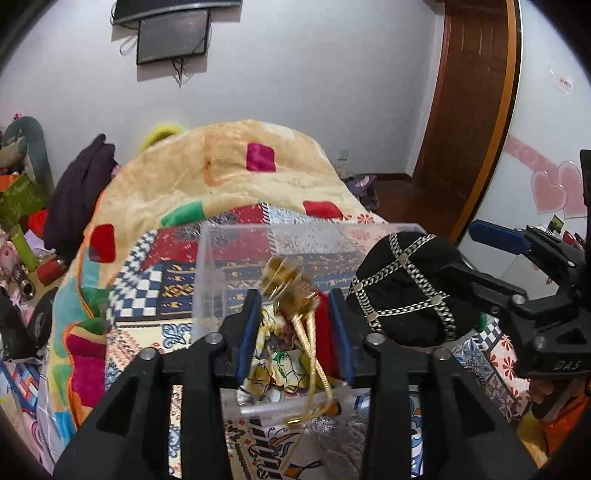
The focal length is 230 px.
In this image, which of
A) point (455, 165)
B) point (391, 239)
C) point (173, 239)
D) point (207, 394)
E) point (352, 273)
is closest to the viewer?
point (207, 394)

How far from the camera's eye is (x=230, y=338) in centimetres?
8.0

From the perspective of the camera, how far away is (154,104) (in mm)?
942

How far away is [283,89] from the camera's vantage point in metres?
1.203

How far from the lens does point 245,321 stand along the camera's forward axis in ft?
0.298

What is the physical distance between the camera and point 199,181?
1.697ft

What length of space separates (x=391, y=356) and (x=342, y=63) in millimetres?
1691

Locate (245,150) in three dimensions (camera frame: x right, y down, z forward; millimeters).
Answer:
(-135, -235, 567)

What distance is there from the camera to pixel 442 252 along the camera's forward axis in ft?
0.479

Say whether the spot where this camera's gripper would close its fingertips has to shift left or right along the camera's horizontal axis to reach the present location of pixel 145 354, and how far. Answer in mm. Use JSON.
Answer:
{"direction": "left", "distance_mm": 55}

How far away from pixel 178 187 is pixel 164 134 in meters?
0.893

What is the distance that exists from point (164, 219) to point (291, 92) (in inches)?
48.75

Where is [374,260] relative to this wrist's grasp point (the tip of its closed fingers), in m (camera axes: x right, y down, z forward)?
(0.070, -0.015, 0.063)

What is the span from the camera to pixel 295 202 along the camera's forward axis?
0.518 m

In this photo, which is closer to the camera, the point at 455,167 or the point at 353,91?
the point at 353,91

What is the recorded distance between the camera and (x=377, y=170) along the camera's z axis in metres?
1.955

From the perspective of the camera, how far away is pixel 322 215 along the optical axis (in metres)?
0.508

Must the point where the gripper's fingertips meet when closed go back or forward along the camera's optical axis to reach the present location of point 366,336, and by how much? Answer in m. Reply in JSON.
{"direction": "back", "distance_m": 0.052}

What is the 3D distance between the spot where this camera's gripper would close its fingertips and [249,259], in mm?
116

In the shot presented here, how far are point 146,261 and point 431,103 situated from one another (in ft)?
7.718

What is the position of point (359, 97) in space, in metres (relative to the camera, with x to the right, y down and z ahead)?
(0.477, -1.051, 1.408)

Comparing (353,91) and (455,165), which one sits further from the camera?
(455,165)

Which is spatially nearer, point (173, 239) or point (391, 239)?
point (391, 239)

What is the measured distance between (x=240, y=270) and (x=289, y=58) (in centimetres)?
140.3

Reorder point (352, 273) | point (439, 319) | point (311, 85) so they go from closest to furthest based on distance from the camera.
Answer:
point (439, 319) < point (352, 273) < point (311, 85)

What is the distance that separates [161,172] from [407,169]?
2.262m

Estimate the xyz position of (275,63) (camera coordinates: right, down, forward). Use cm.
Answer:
(-12.4, -105.1, 106.6)
